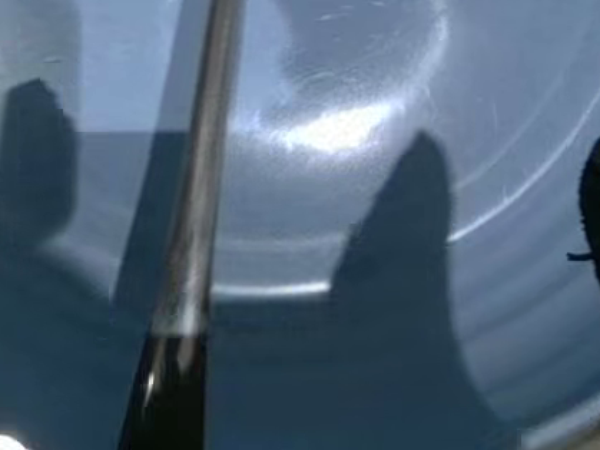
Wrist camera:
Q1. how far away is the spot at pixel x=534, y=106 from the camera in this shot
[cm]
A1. Approx. 17.5 centimetres.

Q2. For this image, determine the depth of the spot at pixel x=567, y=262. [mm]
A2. Approx. 169 millimetres.

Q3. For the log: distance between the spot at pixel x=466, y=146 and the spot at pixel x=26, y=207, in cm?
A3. Approx. 8.2 centimetres.

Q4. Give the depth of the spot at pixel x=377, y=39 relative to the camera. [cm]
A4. Approx. 17.3 centimetres.

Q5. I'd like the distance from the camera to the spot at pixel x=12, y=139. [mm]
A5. Approx. 166 millimetres.

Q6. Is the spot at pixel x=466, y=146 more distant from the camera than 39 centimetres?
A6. No.

